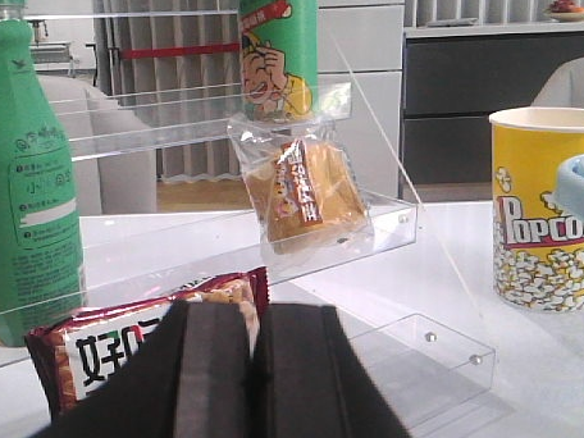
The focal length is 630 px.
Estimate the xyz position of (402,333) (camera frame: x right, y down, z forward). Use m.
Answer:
(0.099, 0.103, 0.577)

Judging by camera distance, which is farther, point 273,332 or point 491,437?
point 491,437

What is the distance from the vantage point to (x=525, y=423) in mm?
453

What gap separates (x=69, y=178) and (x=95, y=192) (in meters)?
1.31

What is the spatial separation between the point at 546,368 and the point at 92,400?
50.3 cm

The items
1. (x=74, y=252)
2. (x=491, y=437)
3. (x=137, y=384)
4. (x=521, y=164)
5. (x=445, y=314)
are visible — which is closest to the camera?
(x=137, y=384)

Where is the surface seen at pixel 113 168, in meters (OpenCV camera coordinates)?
(-0.466, -0.132, 1.613)

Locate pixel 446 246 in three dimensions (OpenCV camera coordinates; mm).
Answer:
(189, 34, 789)

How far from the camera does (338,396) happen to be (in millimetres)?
87

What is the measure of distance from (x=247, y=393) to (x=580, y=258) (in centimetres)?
56.4

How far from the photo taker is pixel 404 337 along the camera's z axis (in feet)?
1.87

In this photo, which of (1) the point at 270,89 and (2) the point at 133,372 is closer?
(2) the point at 133,372

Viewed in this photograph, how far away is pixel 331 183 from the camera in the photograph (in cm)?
47.9

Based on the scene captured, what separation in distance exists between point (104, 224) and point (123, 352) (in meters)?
0.61

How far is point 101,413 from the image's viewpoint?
0.08m

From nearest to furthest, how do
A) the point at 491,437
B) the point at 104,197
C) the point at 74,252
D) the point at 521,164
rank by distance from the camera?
the point at 74,252 < the point at 491,437 < the point at 521,164 < the point at 104,197

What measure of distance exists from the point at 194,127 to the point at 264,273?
132 mm

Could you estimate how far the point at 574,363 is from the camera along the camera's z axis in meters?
0.53

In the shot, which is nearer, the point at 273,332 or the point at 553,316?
the point at 273,332

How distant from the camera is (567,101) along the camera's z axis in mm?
1675

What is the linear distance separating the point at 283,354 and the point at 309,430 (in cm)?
1.9

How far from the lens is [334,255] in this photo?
0.47 meters

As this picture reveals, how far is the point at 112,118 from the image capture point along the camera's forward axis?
425 mm
